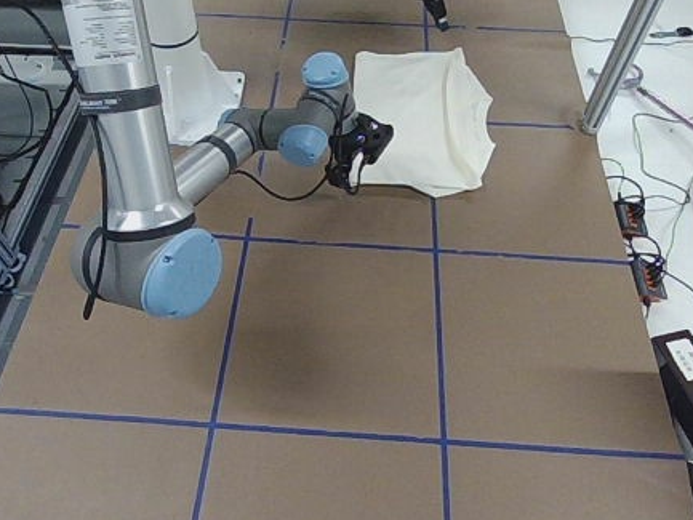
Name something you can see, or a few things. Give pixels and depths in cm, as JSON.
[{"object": "grabber reach tool", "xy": [634, 80], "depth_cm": 169.1}, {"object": "green strap wristwatch", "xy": [679, 31], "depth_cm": 186.5}]
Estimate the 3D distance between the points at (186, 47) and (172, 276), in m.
0.765
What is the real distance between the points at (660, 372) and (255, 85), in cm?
113.6
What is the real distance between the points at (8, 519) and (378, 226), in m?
0.854
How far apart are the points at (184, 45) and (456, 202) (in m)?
0.686
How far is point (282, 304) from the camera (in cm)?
116.2
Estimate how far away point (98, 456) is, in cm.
99.2
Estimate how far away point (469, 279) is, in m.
1.198
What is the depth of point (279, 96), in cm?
152.2
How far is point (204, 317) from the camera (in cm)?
114.8
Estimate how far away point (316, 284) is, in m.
1.191
